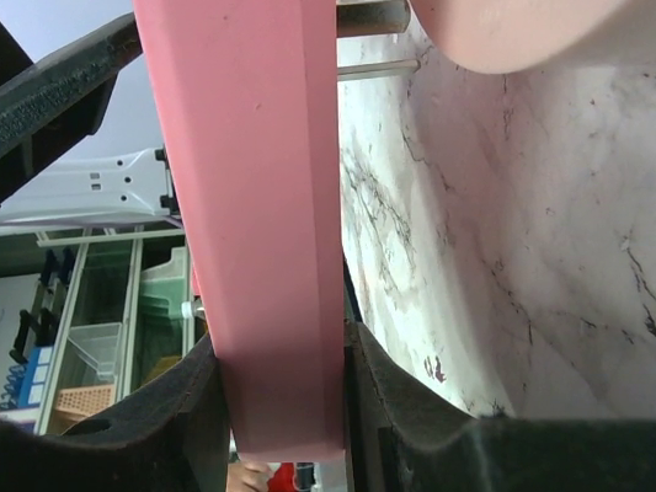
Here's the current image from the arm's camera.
The actual distance between the spot at pixel (94, 178) and the spot at pixel (464, 106) is close to 41.9 cm.
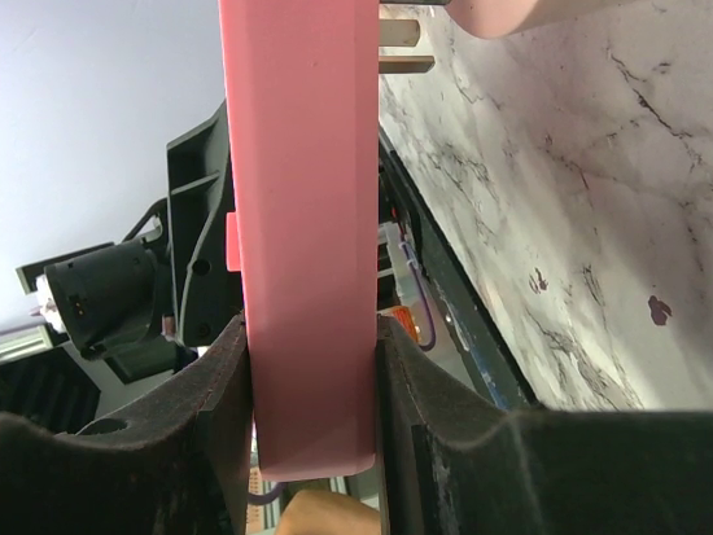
The actual distance between the spot at pixel (644, 40) and the spot at pixel (274, 162) is close to 7.8 cm.
